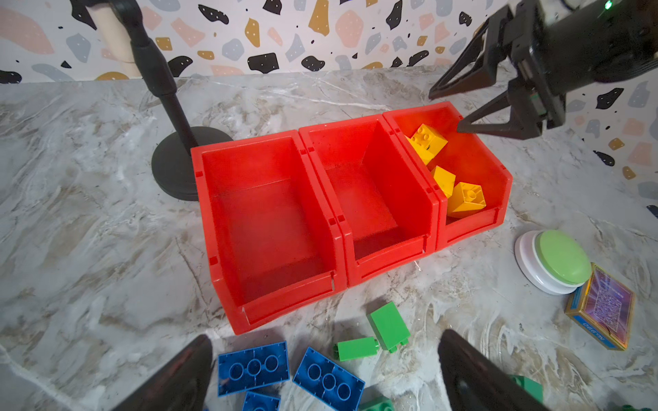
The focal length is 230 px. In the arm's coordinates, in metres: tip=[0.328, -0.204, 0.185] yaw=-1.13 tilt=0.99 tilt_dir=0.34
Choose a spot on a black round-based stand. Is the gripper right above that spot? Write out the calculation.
Black round-based stand: pixel (172, 167)
Spot straight below the gripper: (299, 355)
Offset right in the picture ≈ -0.176 m
Offset up in the picture ≈ 0.204 m
Picture right, in the arm's axes = (cos(yaw), sin(yaw)) = (cos(-1.13), sin(-1.13)) = (0.427, -0.904)
Picture up, in the arm's axes = (-sin(yaw), cos(yaw)) = (0.904, 0.427)
Move = offset right × picture right + offset up × picture up = -0.176 × (0.427, -0.904) + 0.204 × (0.904, 0.427) = (0.109, 0.246) m
Goal = tip + move = (0.328, -0.204) + (0.109, 0.246) = (0.437, 0.042) m
Length of the move = √(0.109² + 0.246²) = 0.269 m
Lined up (within 0.02 m)? 0.269 ≥ 0.02, so no
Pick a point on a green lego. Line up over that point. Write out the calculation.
Green lego: pixel (387, 323)
Spot straight below the gripper: (299, 355)
Offset right in the picture ≈ 0.096 m
Offset up in the picture ≈ 0.028 m
Picture right, in the arm's axes = (cos(yaw), sin(yaw)) = (cos(-1.13), sin(-1.13)) = (0.427, -0.904)
Picture up, in the arm's axes = (-sin(yaw), cos(yaw)) = (0.904, 0.427)
Move = offset right × picture right + offset up × picture up = 0.096 × (0.427, -0.904) + 0.028 × (0.904, 0.427) = (0.066, -0.075) m
Goal = tip + move = (0.328, -0.204) + (0.066, -0.075) = (0.394, -0.279) m
Length of the move = √(0.066² + (-0.075)²) = 0.100 m
Lined up before moving (within 0.02 m)? 0.100 ≥ 0.02, so no
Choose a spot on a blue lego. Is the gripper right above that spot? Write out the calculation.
Blue lego: pixel (320, 377)
Spot straight below the gripper: (299, 355)
Offset right in the picture ≈ 0.021 m
Offset up in the picture ≈ -0.017 m
Picture right, in the arm's axes = (cos(yaw), sin(yaw)) = (cos(-1.13), sin(-1.13)) = (0.427, -0.904)
Picture up, in the arm's axes = (-sin(yaw), cos(yaw)) = (0.904, 0.427)
Move = offset right × picture right + offset up × picture up = 0.021 × (0.427, -0.904) + (-0.017) × (0.904, 0.427) = (-0.006, -0.026) m
Goal = tip + move = (0.328, -0.204) + (-0.006, -0.026) = (0.322, -0.230) m
Length of the move = √((-0.006)² + (-0.026)²) = 0.027 m
Lined up (within 0.02 m)? 0.027 ≥ 0.02, so no
